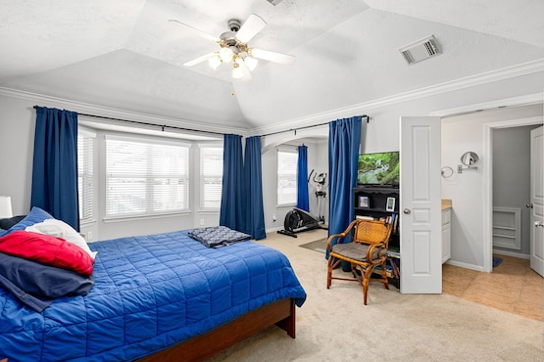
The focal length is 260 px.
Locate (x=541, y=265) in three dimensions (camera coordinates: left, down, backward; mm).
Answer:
(-3610, 1136, -3448)

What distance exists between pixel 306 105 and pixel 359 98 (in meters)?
0.90

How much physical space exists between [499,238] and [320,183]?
3800mm

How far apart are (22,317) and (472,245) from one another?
192 inches

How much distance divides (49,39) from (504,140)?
6410mm

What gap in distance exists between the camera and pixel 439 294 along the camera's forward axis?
2997 millimetres

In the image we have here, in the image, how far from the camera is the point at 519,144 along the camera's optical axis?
14.1ft

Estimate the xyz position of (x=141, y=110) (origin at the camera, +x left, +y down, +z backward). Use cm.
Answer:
(216, -118, -439)

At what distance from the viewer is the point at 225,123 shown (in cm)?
544

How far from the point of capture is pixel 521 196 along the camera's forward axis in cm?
429

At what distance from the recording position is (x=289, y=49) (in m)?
3.32

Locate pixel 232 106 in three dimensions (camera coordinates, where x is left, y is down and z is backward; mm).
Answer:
(740, -1420, -5003)

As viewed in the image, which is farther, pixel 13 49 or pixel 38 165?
pixel 38 165

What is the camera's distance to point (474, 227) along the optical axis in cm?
381

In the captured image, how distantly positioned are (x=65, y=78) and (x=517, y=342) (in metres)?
5.56

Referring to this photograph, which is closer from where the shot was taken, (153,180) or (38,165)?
(38,165)

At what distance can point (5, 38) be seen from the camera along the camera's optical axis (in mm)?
2378

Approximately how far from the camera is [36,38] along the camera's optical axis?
2.50 m

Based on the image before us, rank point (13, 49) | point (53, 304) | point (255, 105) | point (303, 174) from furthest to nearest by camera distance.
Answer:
point (303, 174)
point (255, 105)
point (13, 49)
point (53, 304)

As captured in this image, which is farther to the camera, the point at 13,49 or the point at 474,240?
the point at 474,240

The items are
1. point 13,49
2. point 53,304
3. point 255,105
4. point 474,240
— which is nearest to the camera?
point 53,304

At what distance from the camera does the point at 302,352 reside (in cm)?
201

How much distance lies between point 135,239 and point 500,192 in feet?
18.6
